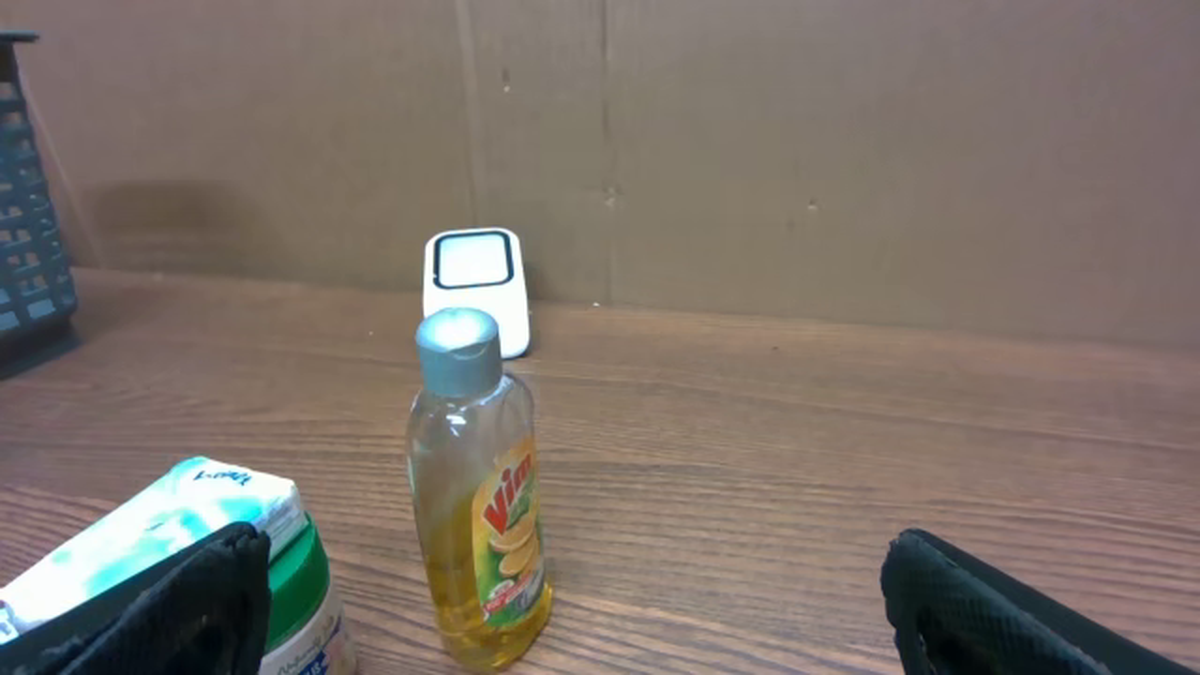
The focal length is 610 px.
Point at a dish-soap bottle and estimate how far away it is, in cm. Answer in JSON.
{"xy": [473, 456], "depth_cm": 23.3}
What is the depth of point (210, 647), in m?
0.081
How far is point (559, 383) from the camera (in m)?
0.509
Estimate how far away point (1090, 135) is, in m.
0.483
